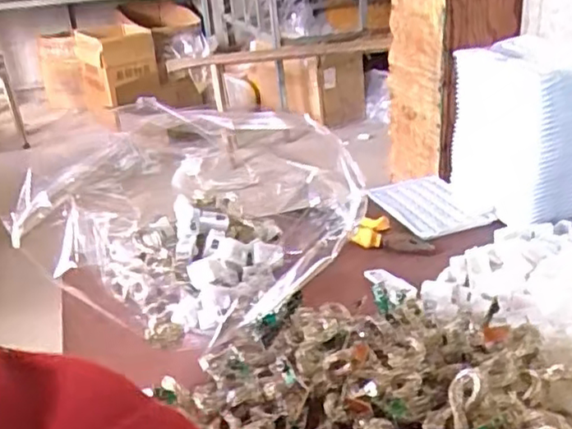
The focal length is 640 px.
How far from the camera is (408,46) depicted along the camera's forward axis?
4.691ft

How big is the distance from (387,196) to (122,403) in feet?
1.882

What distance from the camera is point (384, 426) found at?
358 mm

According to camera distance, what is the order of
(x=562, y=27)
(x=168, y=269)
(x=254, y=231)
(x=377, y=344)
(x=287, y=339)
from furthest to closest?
(x=562, y=27)
(x=254, y=231)
(x=168, y=269)
(x=287, y=339)
(x=377, y=344)

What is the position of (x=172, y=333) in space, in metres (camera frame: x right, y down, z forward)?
(-0.081, 0.085, 0.458)

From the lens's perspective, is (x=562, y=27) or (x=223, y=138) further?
(x=562, y=27)

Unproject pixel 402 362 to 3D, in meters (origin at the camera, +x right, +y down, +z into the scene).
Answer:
(0.074, 0.094, 0.402)

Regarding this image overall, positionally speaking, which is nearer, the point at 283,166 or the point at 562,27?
the point at 283,166

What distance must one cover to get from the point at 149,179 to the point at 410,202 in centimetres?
30.6

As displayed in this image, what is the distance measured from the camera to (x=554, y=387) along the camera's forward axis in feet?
1.293

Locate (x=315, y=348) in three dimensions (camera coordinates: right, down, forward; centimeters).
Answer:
(2.1, 9.2, 43.6)

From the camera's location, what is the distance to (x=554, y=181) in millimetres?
611

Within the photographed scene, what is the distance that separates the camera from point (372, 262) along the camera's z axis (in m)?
0.593

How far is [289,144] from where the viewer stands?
51.7cm

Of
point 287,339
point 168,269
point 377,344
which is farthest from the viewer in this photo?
point 168,269

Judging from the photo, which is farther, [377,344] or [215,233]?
[215,233]

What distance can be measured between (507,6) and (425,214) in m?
0.732

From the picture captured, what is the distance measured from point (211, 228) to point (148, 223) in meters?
0.072

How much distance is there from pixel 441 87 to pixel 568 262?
0.859m

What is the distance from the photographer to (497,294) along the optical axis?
50.9 centimetres

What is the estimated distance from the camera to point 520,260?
540 millimetres

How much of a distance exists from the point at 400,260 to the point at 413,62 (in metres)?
0.923

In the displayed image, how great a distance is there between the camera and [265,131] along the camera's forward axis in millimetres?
495
